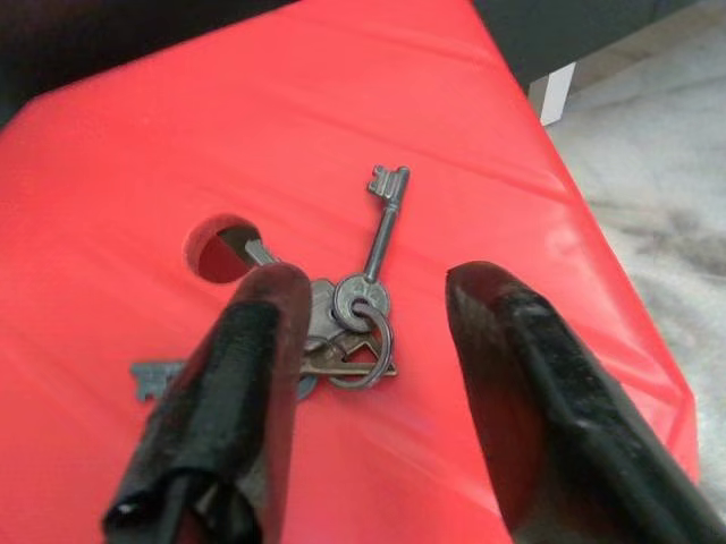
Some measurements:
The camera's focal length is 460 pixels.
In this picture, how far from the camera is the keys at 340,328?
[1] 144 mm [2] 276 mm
[1]

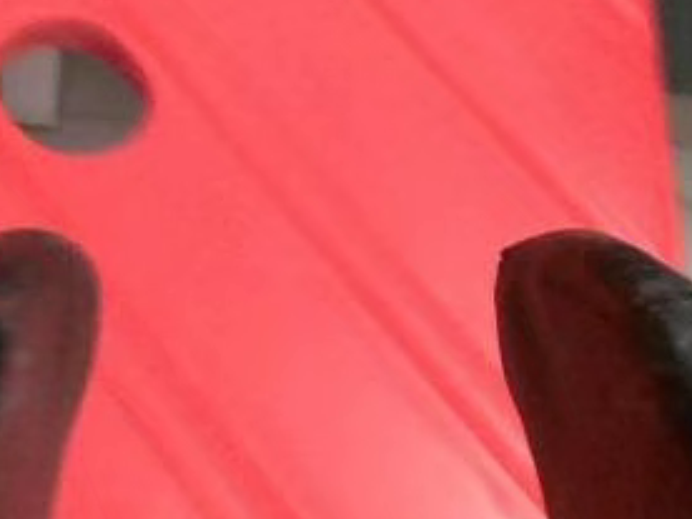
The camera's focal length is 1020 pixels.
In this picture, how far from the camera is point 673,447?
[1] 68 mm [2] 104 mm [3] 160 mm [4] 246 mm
[1]

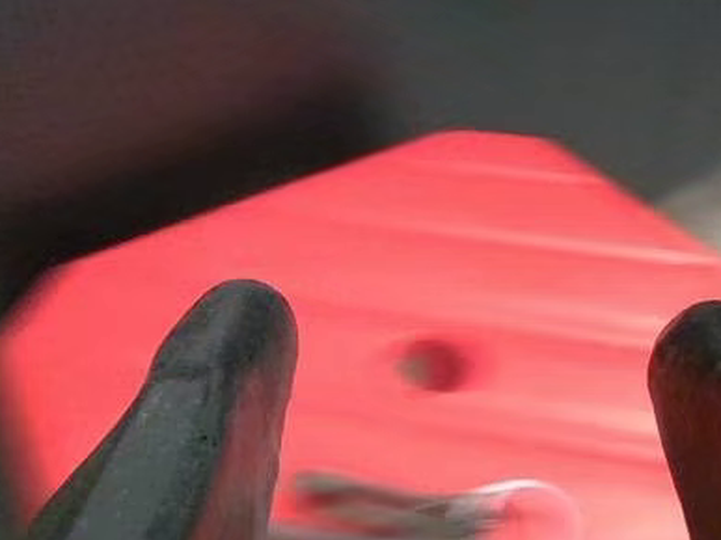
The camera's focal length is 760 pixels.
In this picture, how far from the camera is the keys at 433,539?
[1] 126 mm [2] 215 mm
[2]

